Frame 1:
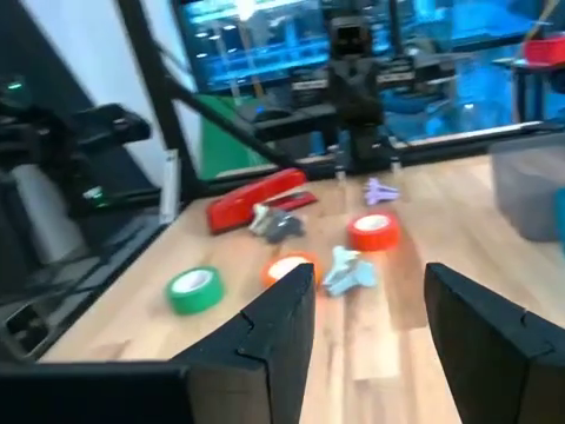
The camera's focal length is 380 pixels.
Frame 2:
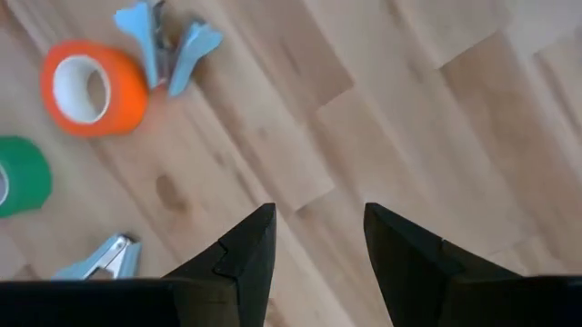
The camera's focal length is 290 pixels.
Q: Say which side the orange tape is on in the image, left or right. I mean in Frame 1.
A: right
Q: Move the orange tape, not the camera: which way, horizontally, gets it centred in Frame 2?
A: right
